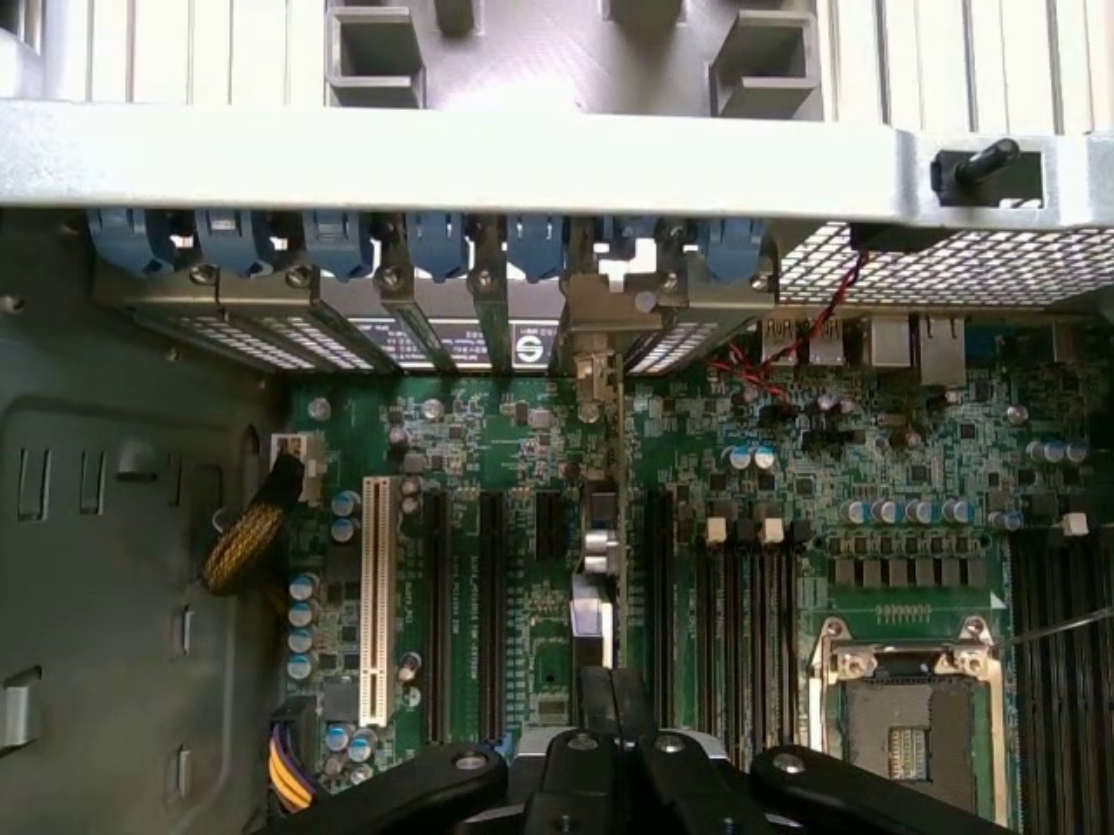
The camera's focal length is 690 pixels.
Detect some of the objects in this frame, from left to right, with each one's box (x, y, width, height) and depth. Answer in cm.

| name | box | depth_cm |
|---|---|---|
| blue plastic clip | [87, 209, 91, 68] | 13.3 |
| blue plastic clip | [195, 209, 80, 68] | 13.5 |
| cylindrical capacitor | [287, 652, 30, 30] | 24.0 |
| cylindrical capacitor | [287, 572, 32, 30] | 24.2 |
| cylindrical capacitor | [287, 600, 33, 28] | 24.0 |
| blue plastic clip | [303, 210, 71, 72] | 13.6 |
| cylindrical capacitor | [331, 491, 31, 26] | 24.8 |
| cylindrical capacitor | [348, 729, 30, 35] | 24.1 |
| white PCI slot | [359, 477, 40, 250] | 23.9 |
| blue plastic clip | [406, 212, 62, 72] | 13.7 |
| black memory slot | [423, 492, 30, 251] | 24.7 |
| black memory slot | [477, 492, 31, 247] | 24.8 |
| blue plastic clip | [507, 214, 59, 70] | 13.8 |
| blue plastic clip | [700, 217, 66, 67] | 14.0 |
| cylindrical capacitor | [870, 499, 28, 26] | 25.5 |
| cylindrical capacitor | [905, 499, 28, 26] | 25.6 |
| cylindrical capacitor | [942, 499, 29, 26] | 25.6 |
| cylindrical capacitor | [989, 511, 34, 21] | 26.0 |
| cylindrical capacitor | [1025, 440, 40, 24] | 26.5 |

